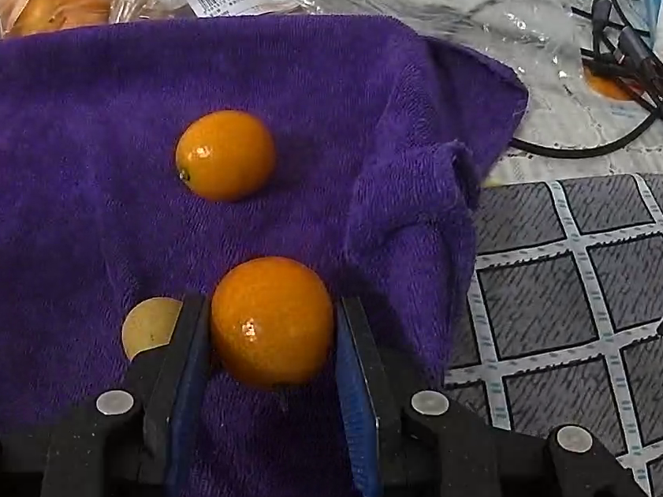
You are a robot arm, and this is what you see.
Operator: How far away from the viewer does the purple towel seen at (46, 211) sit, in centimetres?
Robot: 18.5 cm
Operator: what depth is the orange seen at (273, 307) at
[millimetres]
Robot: 104 mm
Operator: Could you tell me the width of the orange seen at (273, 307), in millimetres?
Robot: 28 mm
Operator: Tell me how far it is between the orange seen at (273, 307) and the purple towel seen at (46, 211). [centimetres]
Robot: 12.5 cm
